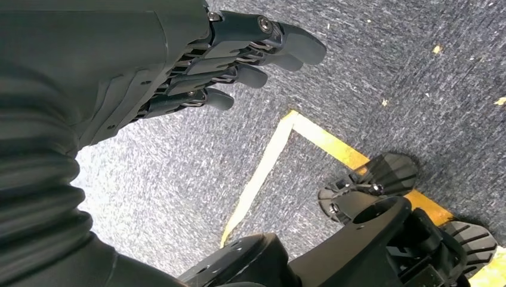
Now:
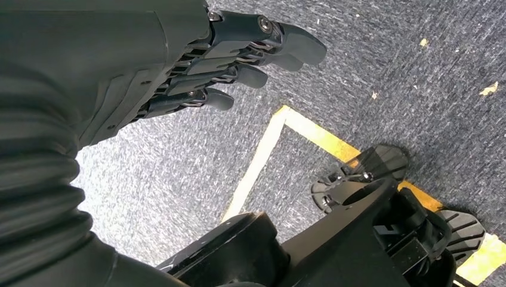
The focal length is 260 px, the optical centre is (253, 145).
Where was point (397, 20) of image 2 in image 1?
[409, 26]
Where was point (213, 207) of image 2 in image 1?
[219, 209]
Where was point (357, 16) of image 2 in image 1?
[369, 21]
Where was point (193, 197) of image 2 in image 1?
[199, 199]
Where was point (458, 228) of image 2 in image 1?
[469, 240]
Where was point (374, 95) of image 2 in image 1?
[384, 103]
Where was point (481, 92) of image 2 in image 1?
[496, 102]
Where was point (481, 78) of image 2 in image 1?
[496, 87]
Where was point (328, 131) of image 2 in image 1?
[336, 138]
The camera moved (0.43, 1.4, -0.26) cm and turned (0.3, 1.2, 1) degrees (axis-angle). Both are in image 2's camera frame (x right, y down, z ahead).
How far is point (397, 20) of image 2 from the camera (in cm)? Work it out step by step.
In image 1: (409, 26)
Lens distortion: small
With the camera's turn undone = (409, 26) rotated by (-0.3, -1.2, -1) degrees = (399, 26)
Shift in y = 26 - 20 = 6 px, too small to triangulate
Depth by eye ≈ 48.1 cm
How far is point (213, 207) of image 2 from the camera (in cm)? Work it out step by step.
In image 1: (219, 209)
Lens distortion: small
With the camera's turn undone = (219, 209) rotated by (-0.3, -1.2, -1) degrees = (215, 211)
Shift in y = 211 - 207 = 4 px, too small to triangulate
Depth by eye ≈ 77.3 cm
